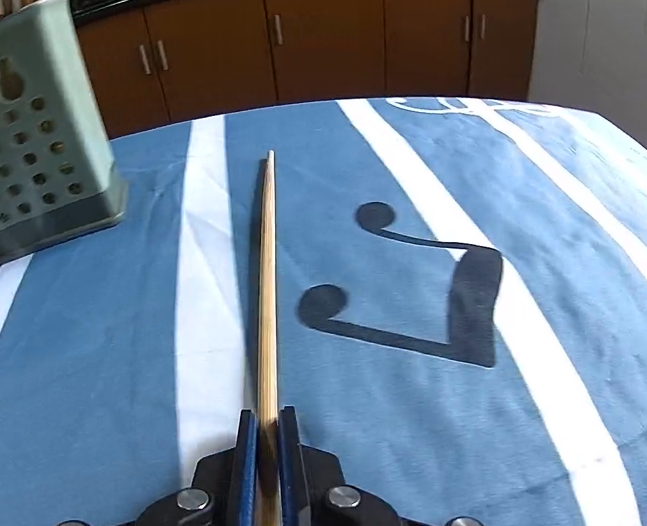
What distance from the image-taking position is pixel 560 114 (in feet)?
1.214

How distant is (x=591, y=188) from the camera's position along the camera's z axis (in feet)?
0.814

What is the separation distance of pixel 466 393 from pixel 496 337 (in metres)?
0.031

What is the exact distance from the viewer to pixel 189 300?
164 millimetres

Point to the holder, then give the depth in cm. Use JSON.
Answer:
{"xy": [4, 163], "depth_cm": 15.7}

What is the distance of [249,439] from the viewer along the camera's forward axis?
98mm

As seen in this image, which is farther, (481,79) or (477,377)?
(481,79)

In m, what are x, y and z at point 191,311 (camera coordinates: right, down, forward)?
(-0.055, 0.020, 0.159)

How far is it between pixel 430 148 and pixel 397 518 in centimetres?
25.3

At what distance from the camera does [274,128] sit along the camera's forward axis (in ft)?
0.975

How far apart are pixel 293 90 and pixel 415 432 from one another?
1.342 metres

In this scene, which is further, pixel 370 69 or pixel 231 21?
pixel 370 69

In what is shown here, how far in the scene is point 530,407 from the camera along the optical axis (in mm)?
124

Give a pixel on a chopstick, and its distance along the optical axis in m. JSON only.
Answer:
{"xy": [267, 304], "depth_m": 0.155}

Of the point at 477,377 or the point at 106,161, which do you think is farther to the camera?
the point at 106,161

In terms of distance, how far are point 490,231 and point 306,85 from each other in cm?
124.6

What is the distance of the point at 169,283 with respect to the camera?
172 millimetres

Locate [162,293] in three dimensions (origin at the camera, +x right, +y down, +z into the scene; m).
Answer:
(-0.072, 0.013, 0.167)

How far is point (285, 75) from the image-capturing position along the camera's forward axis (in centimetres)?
123.8
